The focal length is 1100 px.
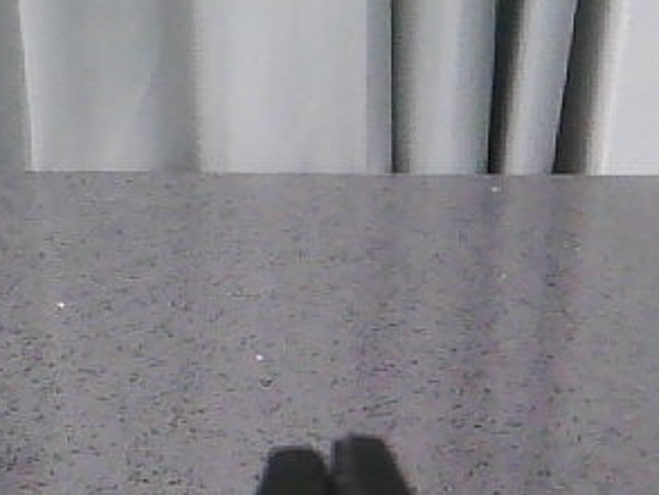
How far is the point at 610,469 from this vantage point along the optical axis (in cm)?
46.5

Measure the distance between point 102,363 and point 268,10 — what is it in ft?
0.95

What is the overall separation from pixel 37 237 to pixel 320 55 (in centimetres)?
21.9

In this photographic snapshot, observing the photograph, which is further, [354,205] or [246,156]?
[246,156]

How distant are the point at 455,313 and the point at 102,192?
0.866ft

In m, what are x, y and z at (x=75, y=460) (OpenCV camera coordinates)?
(-0.106, 0.089, 0.464)

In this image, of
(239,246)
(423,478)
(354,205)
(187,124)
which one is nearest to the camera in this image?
(423,478)

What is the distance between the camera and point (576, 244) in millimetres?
665

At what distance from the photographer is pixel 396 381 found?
523 millimetres

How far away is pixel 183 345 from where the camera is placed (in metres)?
0.55

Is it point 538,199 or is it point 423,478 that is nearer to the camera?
point 423,478

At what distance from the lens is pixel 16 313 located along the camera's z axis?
573mm

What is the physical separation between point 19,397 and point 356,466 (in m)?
0.42

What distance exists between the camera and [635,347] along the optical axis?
1.825 feet

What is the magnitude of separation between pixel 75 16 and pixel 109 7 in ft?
0.07

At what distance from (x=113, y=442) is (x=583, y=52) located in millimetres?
444

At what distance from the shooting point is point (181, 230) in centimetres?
67.2

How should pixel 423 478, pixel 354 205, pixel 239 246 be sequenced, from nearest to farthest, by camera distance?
pixel 423 478 → pixel 239 246 → pixel 354 205

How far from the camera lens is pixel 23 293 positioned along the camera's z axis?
0.59 m

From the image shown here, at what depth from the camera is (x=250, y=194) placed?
28.58 inches

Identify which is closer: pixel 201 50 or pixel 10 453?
pixel 10 453

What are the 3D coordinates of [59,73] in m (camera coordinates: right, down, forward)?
(-0.177, -0.114, 0.723)

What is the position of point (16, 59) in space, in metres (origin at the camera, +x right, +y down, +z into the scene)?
(-0.208, -0.125, 0.733)
